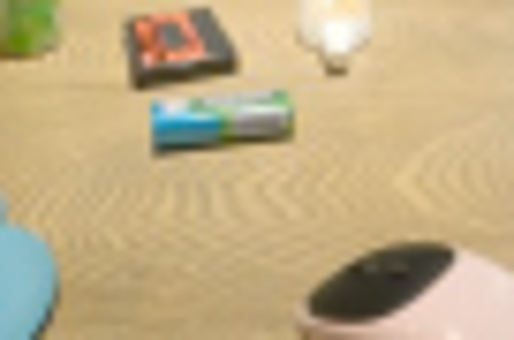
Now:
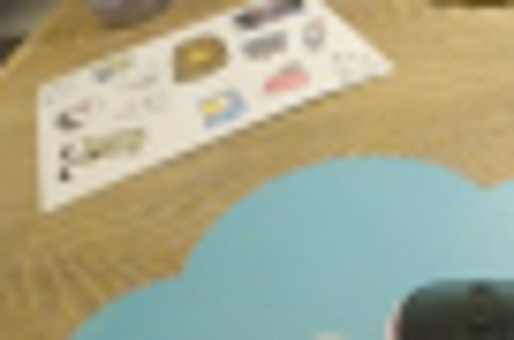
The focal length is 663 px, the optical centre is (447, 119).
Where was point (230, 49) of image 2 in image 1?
out of view
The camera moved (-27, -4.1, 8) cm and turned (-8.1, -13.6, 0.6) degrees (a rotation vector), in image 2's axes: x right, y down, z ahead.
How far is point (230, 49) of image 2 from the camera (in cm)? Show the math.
Match in image 1: out of view, so can't triangulate
Estimated depth ≈ 41.9 cm
